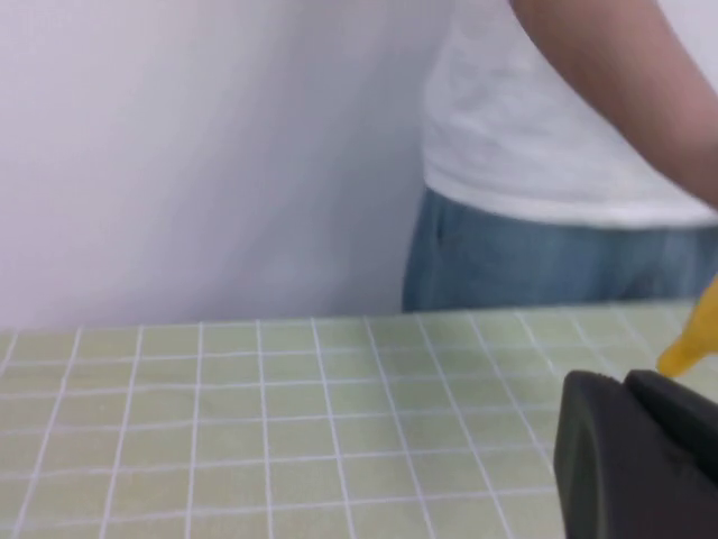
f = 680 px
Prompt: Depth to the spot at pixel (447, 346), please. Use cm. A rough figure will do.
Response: The spot at pixel (447, 346) sits about 57 cm away.

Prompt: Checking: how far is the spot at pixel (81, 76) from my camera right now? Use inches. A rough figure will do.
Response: Roughly 24 in.

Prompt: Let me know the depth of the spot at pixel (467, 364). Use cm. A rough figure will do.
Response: It's roughly 55 cm from the lens.

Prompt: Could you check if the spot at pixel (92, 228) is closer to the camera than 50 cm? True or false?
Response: false

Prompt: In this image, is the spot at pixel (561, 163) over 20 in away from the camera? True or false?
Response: true

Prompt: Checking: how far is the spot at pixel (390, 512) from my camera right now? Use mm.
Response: Its depth is about 425 mm.

